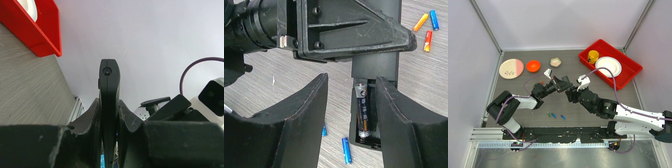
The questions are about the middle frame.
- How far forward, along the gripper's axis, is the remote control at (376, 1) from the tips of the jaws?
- 5.6 centimeters
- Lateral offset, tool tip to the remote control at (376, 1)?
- Right: 2.1 centimeters
